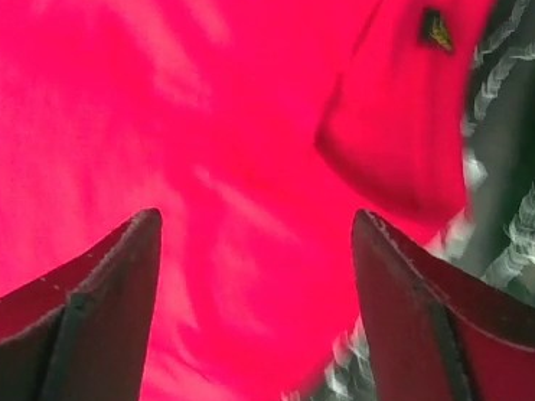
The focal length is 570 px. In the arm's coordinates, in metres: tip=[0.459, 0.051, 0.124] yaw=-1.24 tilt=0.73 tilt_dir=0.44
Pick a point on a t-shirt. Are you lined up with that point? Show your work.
T-shirt: pixel (80, 13)
Going straight down, the gripper lands at: (280, 157)
Error right in the picture ≈ -0.090 m
Error up in the picture ≈ 0.065 m
Picture right, in the arm's axes = (cos(yaw), sin(yaw)) = (cos(-1.24), sin(-1.24)) = (0.325, -0.946)
Picture up, in the arm's axes = (-sin(yaw), cos(yaw)) = (0.946, 0.325)
Move = error right × picture right + error up × picture up = -0.090 × (0.325, -0.946) + 0.065 × (0.946, 0.325) = (0.032, 0.106) m
New position = tip + move = (0.459, 0.051) + (0.032, 0.106) = (0.491, 0.157) m
Distance to move = √(0.032² + 0.106²) = 0.111 m
Lined up (within 0.02 m)? 0.111 ≥ 0.02, so no
